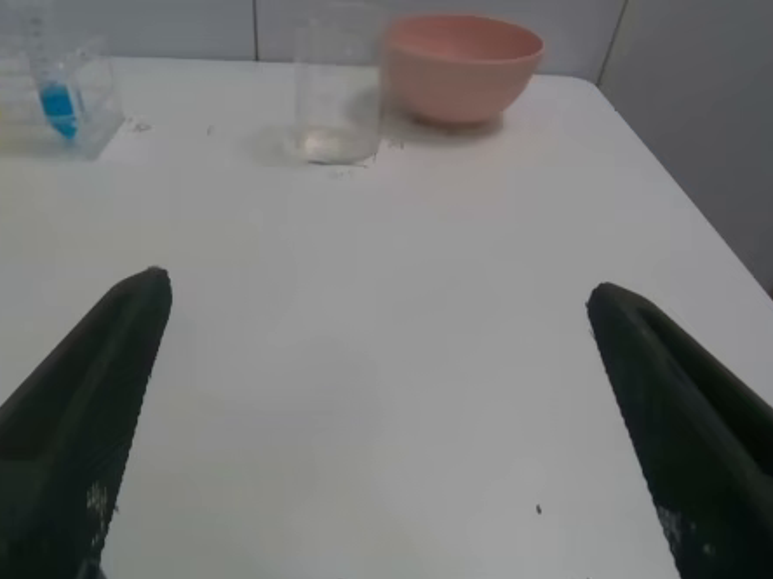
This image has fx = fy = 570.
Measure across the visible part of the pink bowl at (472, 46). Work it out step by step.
Real size ≈ 12.7 cm
Edge pixels: (383, 66), (531, 73)
Apparent size = sqrt((531 - 383)^2 + (73 - 66)^2) = 148 px
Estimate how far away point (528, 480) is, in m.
0.256
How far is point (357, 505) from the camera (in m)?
0.244
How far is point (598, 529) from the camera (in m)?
0.239
